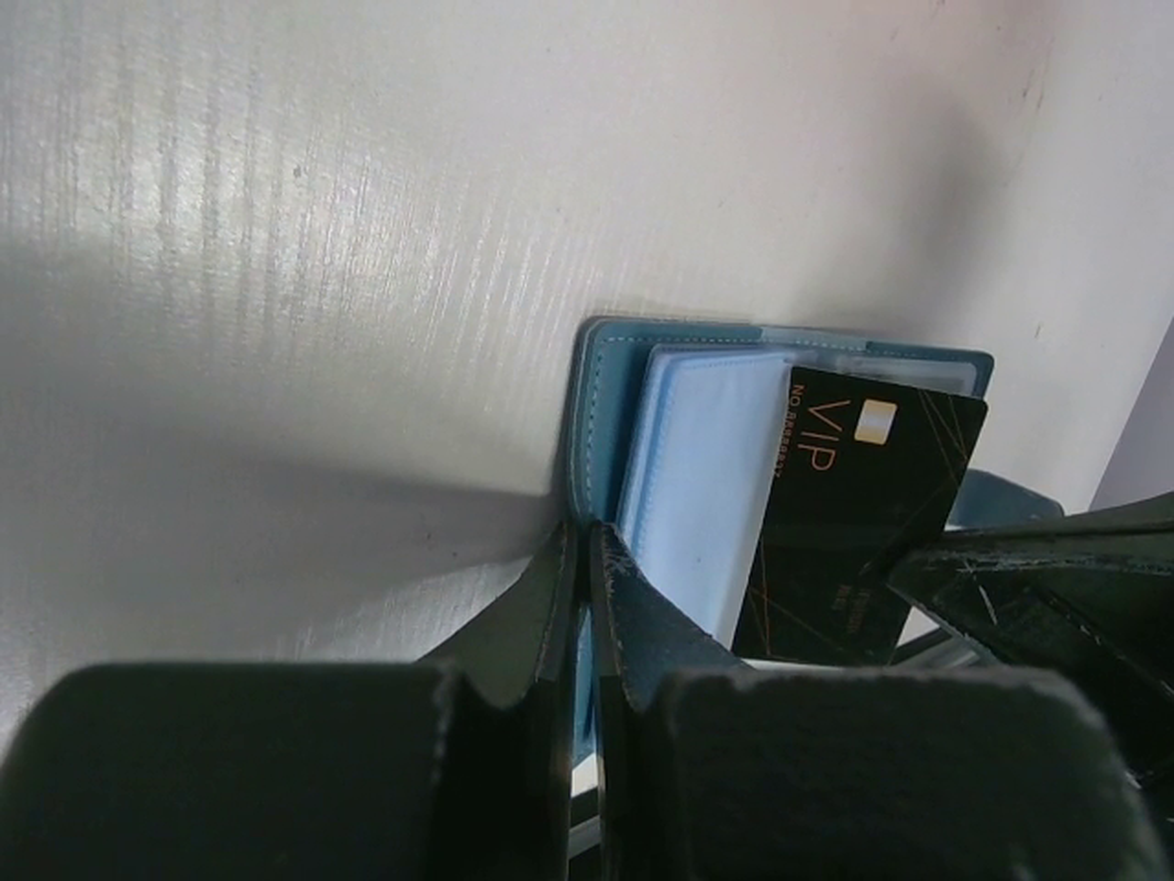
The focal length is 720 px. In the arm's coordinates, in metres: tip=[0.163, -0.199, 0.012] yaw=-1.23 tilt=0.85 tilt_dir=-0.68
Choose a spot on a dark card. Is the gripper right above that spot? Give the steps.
Dark card: at (874, 454)
Going straight down, the gripper lands at: (576, 529)
Offset right in the picture ≈ 0.084 m
Offset up in the picture ≈ -0.004 m
Picture right, in the arm's axes = (cos(yaw), sin(yaw)) = (cos(-1.23), sin(-1.23)) = (0.334, -0.942)
Picture up, in the arm's axes = (-sin(yaw), cos(yaw)) = (0.942, 0.334)
Move = offset right × picture right + offset up × picture up = 0.084 × (0.334, -0.942) + (-0.004) × (0.942, 0.334) = (0.024, -0.080) m
Target = tip + move = (0.163, -0.199) + (0.024, -0.080) = (0.187, -0.279) m
Length of the move = √(0.024² + (-0.080)²) = 0.084 m
Lined up (within 0.02 m)? 0.084 ≥ 0.02, so no
